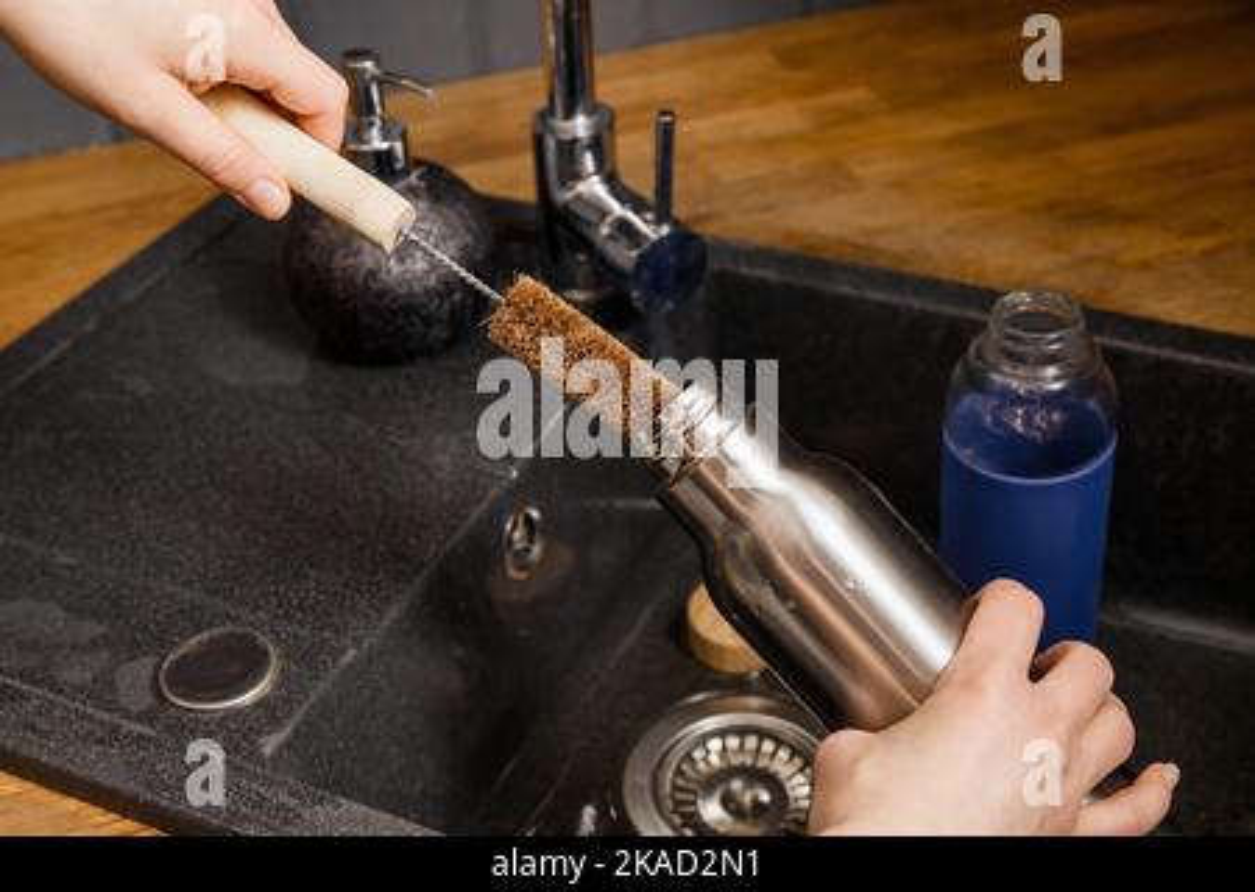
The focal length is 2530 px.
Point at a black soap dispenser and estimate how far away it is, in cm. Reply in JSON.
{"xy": [366, 274], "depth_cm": 126.5}
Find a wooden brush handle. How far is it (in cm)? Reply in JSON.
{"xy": [316, 168], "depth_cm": 108.1}
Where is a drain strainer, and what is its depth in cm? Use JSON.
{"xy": [723, 770], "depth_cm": 127.2}
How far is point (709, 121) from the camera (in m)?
1.526
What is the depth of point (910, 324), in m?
1.331
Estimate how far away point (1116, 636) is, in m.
1.328
